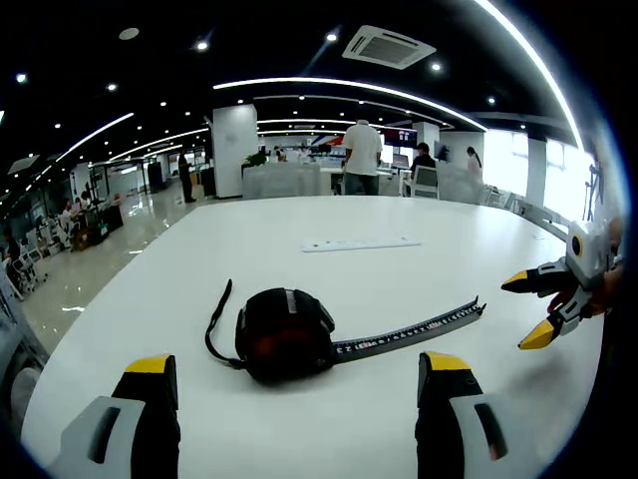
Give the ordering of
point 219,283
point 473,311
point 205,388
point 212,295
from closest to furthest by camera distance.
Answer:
point 205,388, point 473,311, point 212,295, point 219,283

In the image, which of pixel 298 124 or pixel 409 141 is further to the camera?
pixel 298 124

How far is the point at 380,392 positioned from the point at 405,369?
0.04m

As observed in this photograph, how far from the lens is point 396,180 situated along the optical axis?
11.960 feet

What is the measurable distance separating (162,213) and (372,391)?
4671mm

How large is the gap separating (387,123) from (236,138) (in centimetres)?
461.3

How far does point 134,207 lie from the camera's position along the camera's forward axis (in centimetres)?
386.5

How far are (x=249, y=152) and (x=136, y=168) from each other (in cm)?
349.5

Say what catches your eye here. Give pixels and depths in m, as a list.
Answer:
- case [284,334]: 0.151 m

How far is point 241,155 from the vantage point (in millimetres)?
4648

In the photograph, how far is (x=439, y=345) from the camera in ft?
0.65

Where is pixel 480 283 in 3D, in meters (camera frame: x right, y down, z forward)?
(0.328, 0.059, 0.298)

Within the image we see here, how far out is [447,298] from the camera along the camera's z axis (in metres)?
0.28

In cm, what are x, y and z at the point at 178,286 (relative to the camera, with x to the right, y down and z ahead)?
(-22.4, 5.9, 31.4)

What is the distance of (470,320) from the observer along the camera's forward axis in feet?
0.72

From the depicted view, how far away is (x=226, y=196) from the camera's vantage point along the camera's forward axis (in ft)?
15.98

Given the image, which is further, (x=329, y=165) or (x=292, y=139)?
(x=292, y=139)

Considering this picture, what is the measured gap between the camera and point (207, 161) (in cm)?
485.2
